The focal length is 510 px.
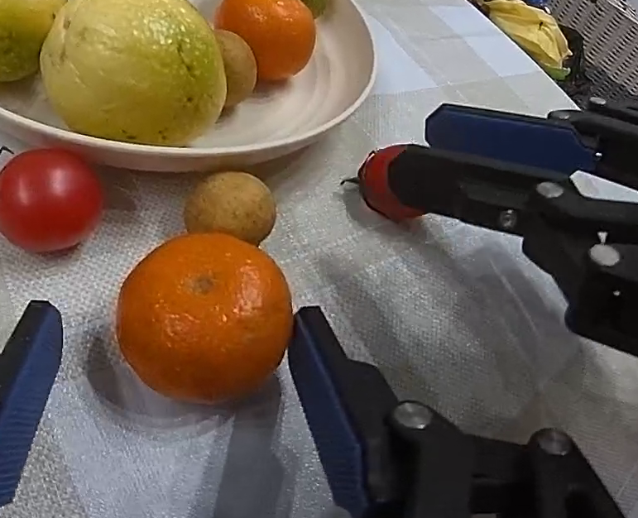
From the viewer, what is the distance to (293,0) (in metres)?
0.18

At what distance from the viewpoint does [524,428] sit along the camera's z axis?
16.5 centimetres

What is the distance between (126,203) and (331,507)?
10.9cm

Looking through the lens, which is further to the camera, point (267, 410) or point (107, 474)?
point (267, 410)

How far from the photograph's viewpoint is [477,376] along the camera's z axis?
16.8 centimetres

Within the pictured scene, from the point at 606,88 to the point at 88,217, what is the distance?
1074 millimetres

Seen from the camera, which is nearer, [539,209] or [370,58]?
[539,209]

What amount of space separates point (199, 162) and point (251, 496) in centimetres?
9.2

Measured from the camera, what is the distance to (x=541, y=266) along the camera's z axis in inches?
4.58

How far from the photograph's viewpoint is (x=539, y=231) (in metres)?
0.12

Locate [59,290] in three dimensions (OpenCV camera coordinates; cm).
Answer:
(-6.9, 1.0, 12.5)

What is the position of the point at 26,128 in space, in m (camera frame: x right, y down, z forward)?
(-0.077, -0.034, 0.116)

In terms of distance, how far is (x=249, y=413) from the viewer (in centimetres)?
13.1

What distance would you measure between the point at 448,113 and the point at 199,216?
0.299 feet

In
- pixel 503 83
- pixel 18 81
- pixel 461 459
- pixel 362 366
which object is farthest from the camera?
pixel 503 83

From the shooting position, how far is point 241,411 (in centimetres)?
13.0

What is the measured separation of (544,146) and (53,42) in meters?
0.15

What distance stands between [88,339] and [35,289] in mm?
21

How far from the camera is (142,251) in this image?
0.14 m

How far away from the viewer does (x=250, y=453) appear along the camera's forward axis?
0.411ft

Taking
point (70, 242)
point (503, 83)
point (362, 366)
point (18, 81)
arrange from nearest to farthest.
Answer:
point (362, 366)
point (70, 242)
point (18, 81)
point (503, 83)

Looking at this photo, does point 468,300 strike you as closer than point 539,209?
No

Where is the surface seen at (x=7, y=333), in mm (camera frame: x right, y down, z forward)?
(-78, 22, 113)
